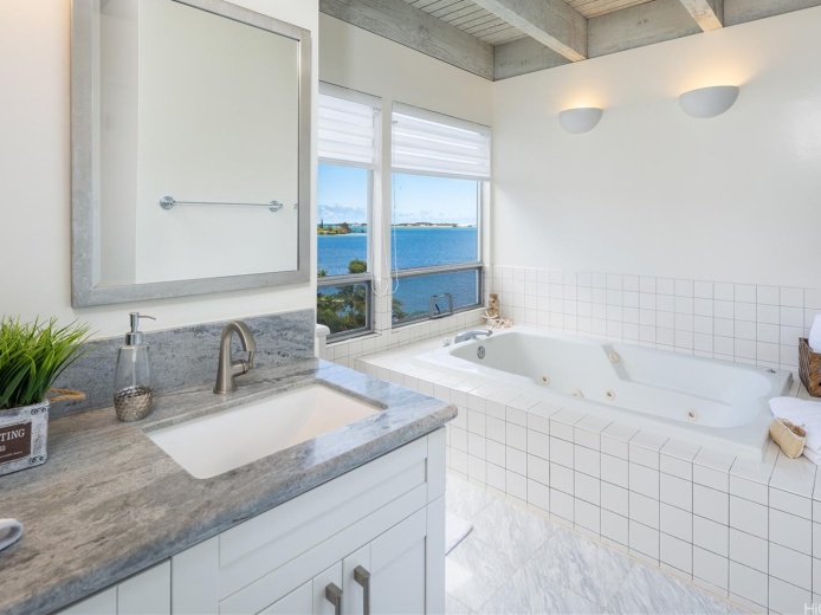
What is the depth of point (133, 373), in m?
1.180
